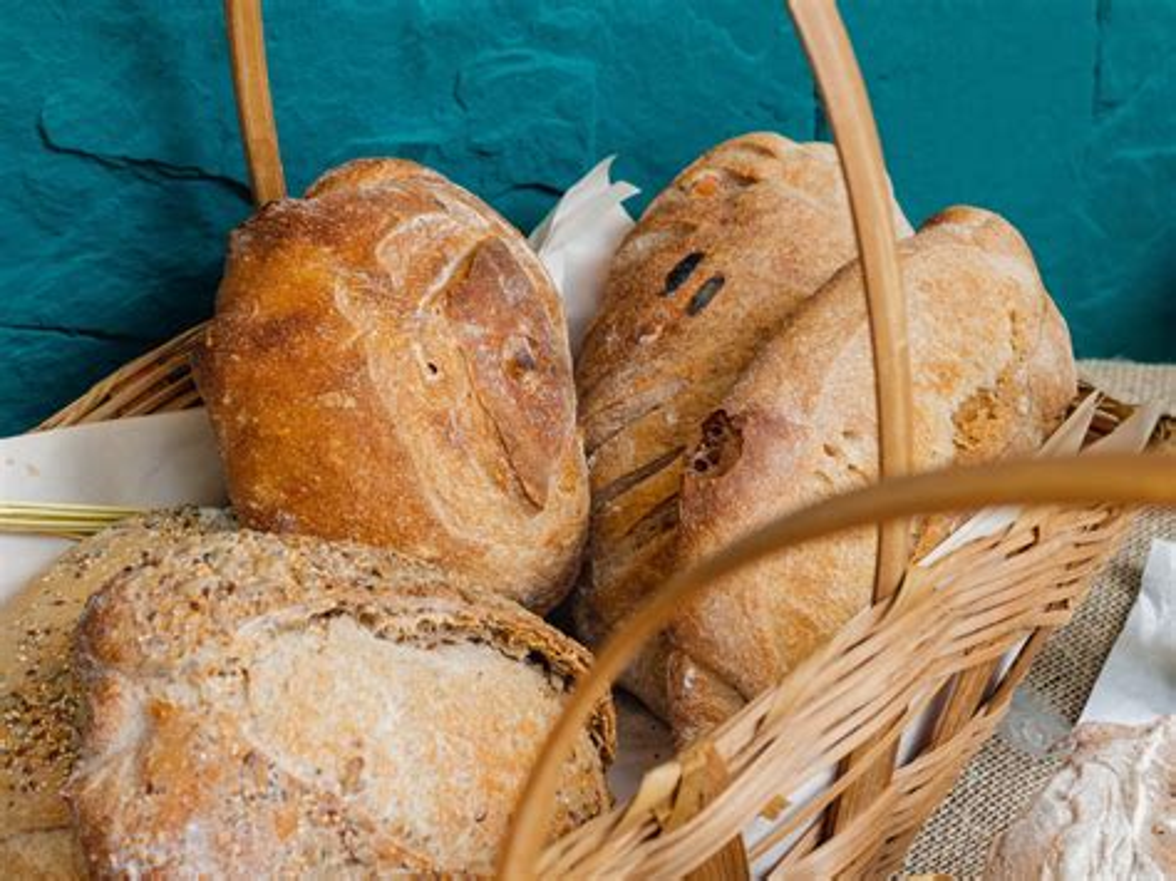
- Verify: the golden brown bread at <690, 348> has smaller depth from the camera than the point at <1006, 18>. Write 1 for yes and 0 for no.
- 1
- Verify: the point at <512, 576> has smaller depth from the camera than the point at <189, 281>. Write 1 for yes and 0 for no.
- 1
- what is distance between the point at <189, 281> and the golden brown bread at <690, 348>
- 258 mm.
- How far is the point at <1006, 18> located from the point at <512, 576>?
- 545 mm.
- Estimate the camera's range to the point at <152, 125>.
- 1009 mm.
